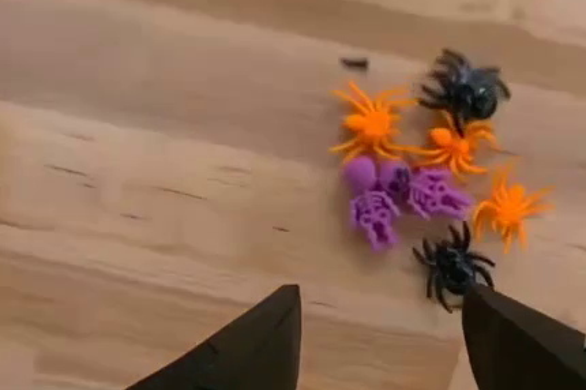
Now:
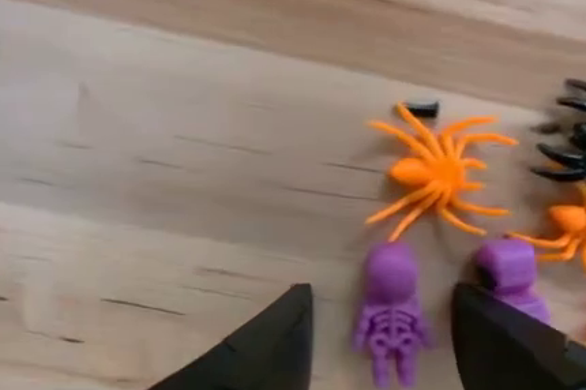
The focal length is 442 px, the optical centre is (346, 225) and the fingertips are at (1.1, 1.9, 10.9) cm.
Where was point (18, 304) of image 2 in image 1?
[100, 190]
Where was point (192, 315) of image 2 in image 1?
[215, 200]
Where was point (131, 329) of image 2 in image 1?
[174, 210]
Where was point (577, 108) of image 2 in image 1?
[448, 66]
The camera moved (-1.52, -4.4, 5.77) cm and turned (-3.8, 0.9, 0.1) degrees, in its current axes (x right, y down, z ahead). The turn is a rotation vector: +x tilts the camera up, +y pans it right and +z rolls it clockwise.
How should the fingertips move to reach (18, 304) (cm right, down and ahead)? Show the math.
Match in image 1: (100, 190)
Lens distortion: small
Without the rotation = (100, 190) rotated by (3.8, -0.9, -0.1) degrees = (89, 160)
Parallax in y = 160 - 304 = -144 px
Pixels from centre = 160 - 225 = -65 px
Depth = (focal length * move down - pixels from centre * move ahead) / parallax = (442 * (-4.4) - (-65) * 5.77) / (-144) = (-1944.8 - (-375.05)) / (-144) = -1569.75 / (-144) = 10.9 cm
Right of the camera = (x - centre x) * depth / focal length = (18 - 346) * 10.9 / 442 = -8.1 cm
Down from the camera = (y - centre y) * depth / focal length = (304 - 225) * 10.9 / 442 = 1.9 cm
From the fingertips = (right, down, depth) - fingertips = (-8.1, 1.9, 10.9) - (1.1, 1.9, 10.9) = (-9.2, 0.0, 0.0) cm
Would the fingertips close on that exact spot? no
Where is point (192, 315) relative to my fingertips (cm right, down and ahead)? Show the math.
Match in image 1: (215, 200)
Lens distortion: small
Without the rotation = (215, 200) rotated by (3.8, -0.9, -0.1) degrees = (207, 170)
Parallax in y = 170 - 315 = -145 px
Pixels from centre = 170 - 225 = -55 px
Depth = (focal length * move down - pixels from centre * move ahead) / parallax = (442 * (-4.4) - (-55) * 5.77) / (-145) = (-1944.8 - (-317.35)) / (-145) = -1627.45 / (-145) = 11.2 cm
Right of the camera = (x - centre x) * depth / focal length = (192 - 346) * 11.2 / 442 = -3.9 cm
Down from the camera = (y - centre y) * depth / focal length = (315 - 225) * 11.2 / 442 = 2.3 cm
From the fingertips = (right, down, depth) - fingertips = (-3.9, 2.3, 11.2) - (1.1, 1.9, 10.9) = (-5.0, 0.4, 0.3) cm
Would the fingertips close on that exact spot? maybe
